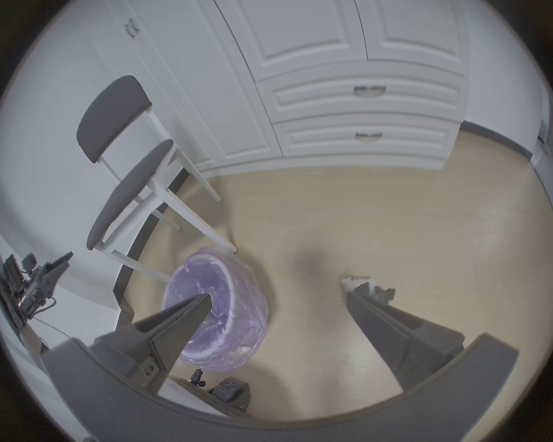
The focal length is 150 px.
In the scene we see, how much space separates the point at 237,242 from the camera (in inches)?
24.78

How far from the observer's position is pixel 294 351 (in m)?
0.344

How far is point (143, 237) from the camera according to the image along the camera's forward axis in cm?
90.3

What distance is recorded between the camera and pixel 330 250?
479mm

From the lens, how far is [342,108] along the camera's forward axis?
0.436 metres

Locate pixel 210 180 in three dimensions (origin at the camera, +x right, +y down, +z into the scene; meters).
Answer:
(-0.481, -0.297, 1.026)

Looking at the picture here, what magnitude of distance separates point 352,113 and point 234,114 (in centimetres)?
49.4

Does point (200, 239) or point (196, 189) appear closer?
point (200, 239)

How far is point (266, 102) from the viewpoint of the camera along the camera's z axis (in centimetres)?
49.5

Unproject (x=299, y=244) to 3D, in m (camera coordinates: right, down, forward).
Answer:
(0.086, 0.083, 0.531)

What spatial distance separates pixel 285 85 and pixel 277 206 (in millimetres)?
488

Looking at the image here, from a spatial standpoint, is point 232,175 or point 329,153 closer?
point 329,153

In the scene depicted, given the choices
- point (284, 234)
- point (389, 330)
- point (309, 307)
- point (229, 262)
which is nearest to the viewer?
point (389, 330)

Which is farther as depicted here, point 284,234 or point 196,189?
point 196,189

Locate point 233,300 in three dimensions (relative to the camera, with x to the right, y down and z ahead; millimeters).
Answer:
(-77, 144, 246)

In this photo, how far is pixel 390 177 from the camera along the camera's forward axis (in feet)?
1.788

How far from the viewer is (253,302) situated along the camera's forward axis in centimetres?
28.7

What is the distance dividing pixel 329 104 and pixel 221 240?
0.633m

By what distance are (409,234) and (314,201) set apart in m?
0.382

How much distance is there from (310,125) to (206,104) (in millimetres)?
486

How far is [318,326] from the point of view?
1.197 ft

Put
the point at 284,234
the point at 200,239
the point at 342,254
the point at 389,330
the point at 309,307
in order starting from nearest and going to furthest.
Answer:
the point at 389,330
the point at 309,307
the point at 342,254
the point at 284,234
the point at 200,239

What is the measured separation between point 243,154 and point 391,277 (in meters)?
0.861
